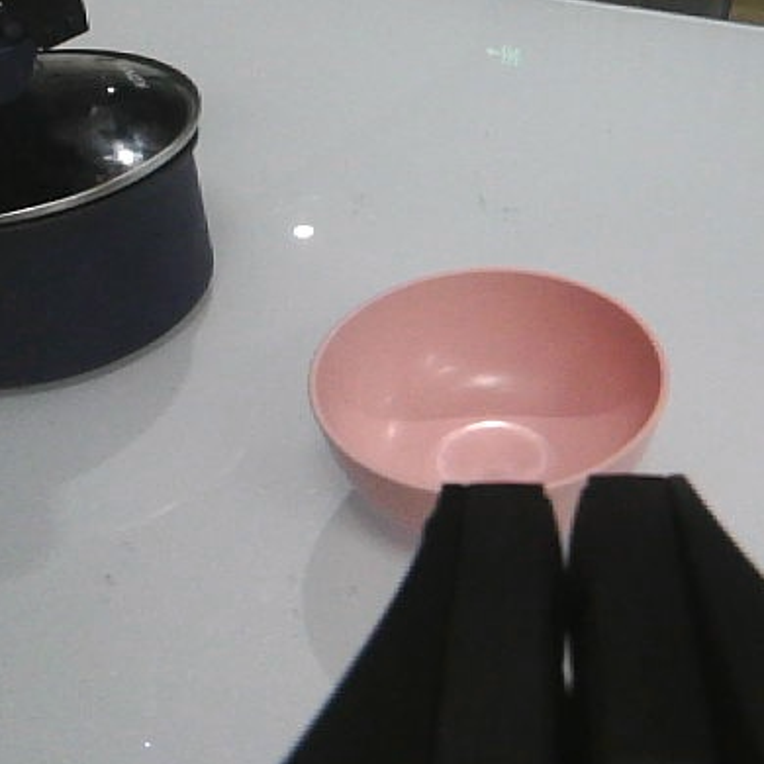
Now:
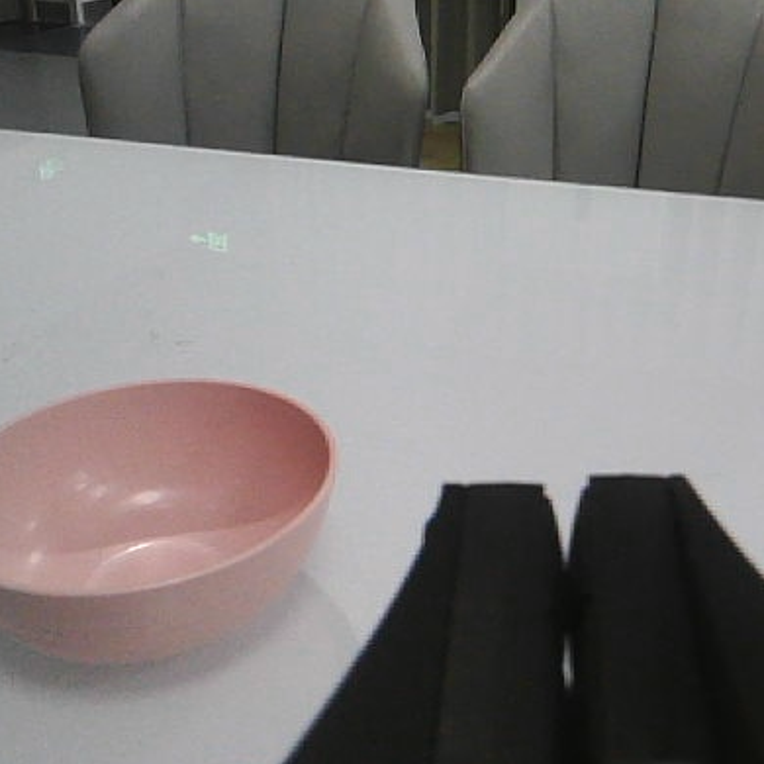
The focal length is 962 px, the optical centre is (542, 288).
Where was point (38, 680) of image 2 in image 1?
[392, 540]
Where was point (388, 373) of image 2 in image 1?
[705, 263]
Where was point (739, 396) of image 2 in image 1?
out of view
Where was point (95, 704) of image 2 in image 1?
hidden
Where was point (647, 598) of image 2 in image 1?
on the gripper
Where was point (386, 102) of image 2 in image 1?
out of view
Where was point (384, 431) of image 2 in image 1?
[701, 330]
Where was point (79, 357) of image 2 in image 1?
[417, 216]
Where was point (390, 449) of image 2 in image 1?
[706, 350]
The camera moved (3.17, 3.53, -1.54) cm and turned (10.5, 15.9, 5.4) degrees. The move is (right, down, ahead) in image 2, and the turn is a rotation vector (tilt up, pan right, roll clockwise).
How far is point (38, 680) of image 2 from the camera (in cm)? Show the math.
In image 1: (392, 540)
Lens distortion: small
Without the rotation = (392, 540) rotated by (-10.5, -15.9, -5.4) degrees = (114, 803)
Disparity in y = 803 - 680 = 123 px
Pixels from centre = 803 - 288 = 515 px
Depth = (focal length · move down - pixels from centre · move ahead) / disparity = (962 · 3.53 - 515 · (-1.54)) / 123 = (3395.86 - (-793.1)) / 123 = 4188.96 / 123 = 34.1 cm
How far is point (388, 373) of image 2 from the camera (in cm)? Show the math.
In image 1: (705, 263)
Lens distortion: small
Without the rotation = (705, 263) rotated by (-10.5, -15.9, -5.4) degrees = (441, 438)
Disparity in y = 438 - 373 = 65 px
Pixels from centre = 438 - 288 = 150 px
Depth = (focal length · move down - pixels from centre · move ahead) / disparity = (962 · 3.53 - 150 · (-1.54)) / 65 = (3395.86 - (-231)) / 65 = 3626.86 / 65 = 55.8 cm
